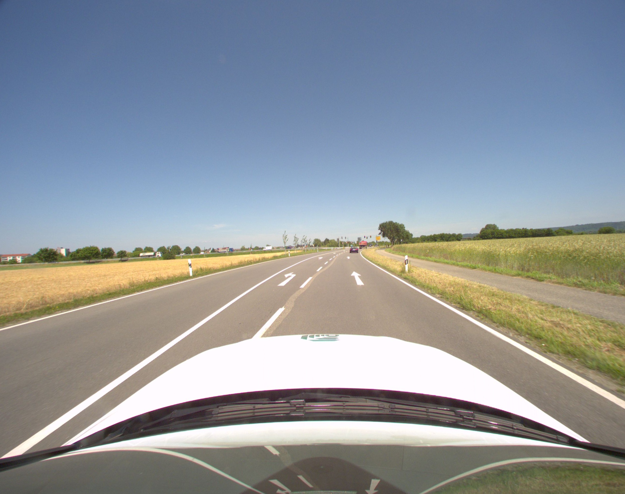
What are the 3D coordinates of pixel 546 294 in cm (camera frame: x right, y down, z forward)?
(657, 138, 668)

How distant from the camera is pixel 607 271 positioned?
866 cm

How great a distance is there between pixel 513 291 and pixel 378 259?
16.5 meters

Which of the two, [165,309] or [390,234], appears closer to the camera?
[165,309]

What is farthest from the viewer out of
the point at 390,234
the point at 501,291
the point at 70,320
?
the point at 390,234

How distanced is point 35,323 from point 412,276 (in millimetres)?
11486

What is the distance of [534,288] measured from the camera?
763 cm

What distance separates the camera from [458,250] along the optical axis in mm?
19639

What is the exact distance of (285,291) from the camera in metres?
7.77

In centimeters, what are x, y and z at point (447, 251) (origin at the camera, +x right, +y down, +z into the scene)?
(1235, 53, 2211)

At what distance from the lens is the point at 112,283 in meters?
16.6

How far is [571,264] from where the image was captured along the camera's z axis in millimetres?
10037

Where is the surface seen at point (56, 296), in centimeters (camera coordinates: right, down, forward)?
(-1460, 279, 1309)

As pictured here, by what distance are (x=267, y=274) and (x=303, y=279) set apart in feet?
11.1

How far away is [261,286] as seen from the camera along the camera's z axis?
8.99 metres

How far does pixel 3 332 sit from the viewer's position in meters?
4.47

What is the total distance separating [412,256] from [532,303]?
22.9 meters

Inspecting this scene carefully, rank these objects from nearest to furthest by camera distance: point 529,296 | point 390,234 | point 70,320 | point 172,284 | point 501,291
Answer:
point 70,320, point 529,296, point 501,291, point 172,284, point 390,234

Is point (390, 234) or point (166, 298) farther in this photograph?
point (390, 234)

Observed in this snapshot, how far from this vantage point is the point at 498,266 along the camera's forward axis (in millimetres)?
12512

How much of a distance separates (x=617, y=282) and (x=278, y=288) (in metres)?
12.0

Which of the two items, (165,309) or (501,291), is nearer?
(165,309)

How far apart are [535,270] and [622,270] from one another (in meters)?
2.82
